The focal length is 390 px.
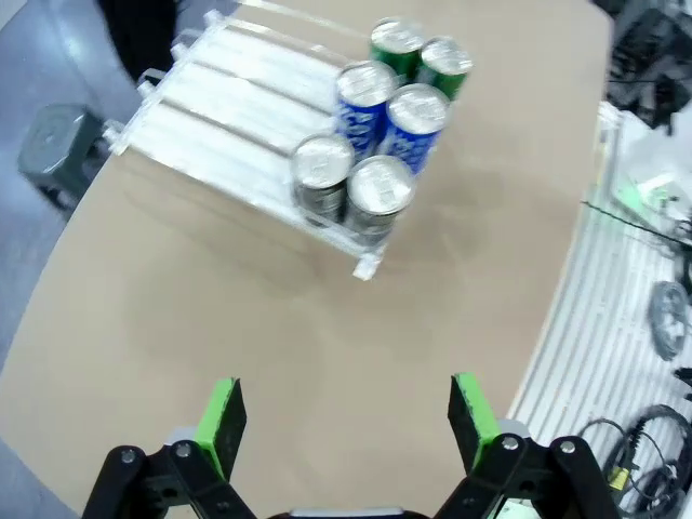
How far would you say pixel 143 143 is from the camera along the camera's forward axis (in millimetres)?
442

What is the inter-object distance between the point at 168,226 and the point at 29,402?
311 millimetres

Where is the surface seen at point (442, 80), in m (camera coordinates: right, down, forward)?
(0.090, -0.172, 0.334)

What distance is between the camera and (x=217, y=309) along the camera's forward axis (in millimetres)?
410

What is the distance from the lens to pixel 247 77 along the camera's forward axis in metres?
0.469

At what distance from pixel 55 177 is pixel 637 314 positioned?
154.0 centimetres

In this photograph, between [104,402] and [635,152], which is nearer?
[104,402]

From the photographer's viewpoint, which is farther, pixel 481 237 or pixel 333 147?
pixel 481 237

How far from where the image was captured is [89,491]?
1.133ft

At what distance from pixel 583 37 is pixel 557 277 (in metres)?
0.487

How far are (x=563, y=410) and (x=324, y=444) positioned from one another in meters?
0.403

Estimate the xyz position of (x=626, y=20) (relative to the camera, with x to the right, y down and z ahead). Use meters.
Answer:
(1.165, -1.012, 1.082)

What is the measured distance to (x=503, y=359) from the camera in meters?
0.416

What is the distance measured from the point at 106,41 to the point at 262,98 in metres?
1.831

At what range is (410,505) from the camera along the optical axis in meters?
0.374

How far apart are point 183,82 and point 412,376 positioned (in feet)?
1.569

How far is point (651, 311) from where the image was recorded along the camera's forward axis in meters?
0.582

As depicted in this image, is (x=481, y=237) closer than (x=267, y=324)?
No

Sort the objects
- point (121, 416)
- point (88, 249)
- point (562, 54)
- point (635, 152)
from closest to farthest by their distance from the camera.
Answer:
point (121, 416), point (88, 249), point (562, 54), point (635, 152)

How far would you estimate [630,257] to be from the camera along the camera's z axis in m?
0.605

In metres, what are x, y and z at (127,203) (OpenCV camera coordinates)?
(-0.274, -0.073, 0.429)

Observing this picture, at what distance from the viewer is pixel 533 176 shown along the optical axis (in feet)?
1.538

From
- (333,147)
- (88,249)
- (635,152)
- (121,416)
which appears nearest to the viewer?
(333,147)
